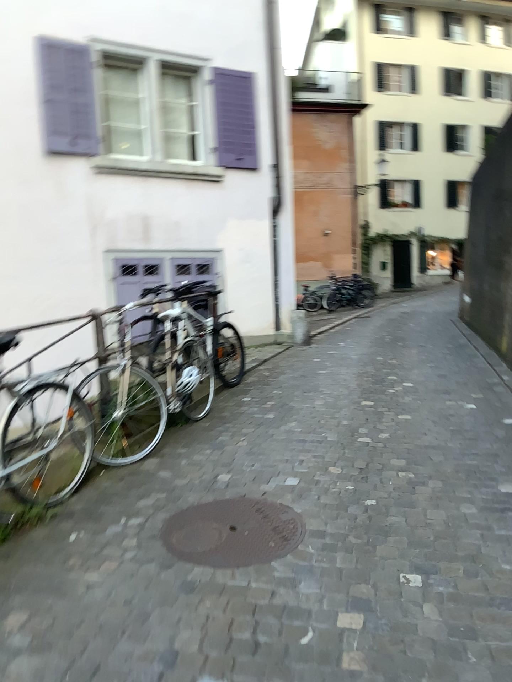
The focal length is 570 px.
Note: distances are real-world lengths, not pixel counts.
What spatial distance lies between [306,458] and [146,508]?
1.14m

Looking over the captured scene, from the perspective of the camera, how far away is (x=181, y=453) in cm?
399

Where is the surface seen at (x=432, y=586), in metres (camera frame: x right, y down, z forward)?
(0.71, 1.01, 2.28)

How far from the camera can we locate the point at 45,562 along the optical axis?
2598 millimetres

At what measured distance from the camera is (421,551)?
2.54 m

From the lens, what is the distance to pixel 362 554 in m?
2.54

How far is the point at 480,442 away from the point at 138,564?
2426mm

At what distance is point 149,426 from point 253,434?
816mm

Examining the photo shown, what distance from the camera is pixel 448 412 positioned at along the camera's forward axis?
4.49 m

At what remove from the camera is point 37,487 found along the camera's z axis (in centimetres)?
307

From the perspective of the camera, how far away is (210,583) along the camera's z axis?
2373 mm

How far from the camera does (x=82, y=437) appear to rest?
342 centimetres

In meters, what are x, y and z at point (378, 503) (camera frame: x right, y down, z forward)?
(0.66, 0.91, 3.02)

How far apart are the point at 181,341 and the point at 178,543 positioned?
223 cm

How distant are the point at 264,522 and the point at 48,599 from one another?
1.07 m

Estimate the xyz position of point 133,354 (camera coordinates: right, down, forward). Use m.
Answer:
(-0.97, 0.17, 4.53)

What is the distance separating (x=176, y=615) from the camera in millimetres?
2158

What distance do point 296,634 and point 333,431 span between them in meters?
2.27
